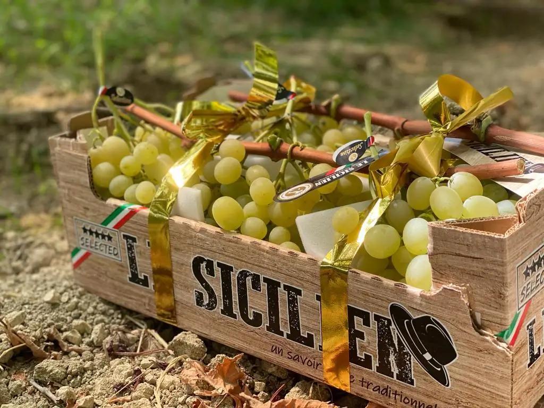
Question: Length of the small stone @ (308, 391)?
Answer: about 0.028 meters

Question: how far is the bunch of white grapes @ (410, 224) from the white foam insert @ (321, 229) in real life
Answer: about 0.062 meters

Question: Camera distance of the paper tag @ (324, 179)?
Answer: about 0.662 meters

